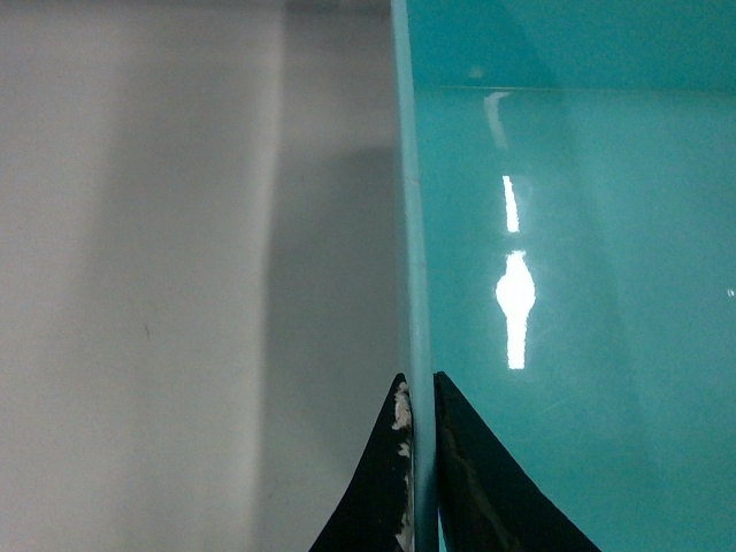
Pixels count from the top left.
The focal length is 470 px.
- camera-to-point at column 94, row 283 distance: 22.3 cm
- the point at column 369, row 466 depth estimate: 7.0 cm
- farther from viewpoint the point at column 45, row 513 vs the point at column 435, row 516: the point at column 45, row 513
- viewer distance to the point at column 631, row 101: 23.5 cm
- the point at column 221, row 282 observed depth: 22.7 cm
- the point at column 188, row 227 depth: 23.9 cm
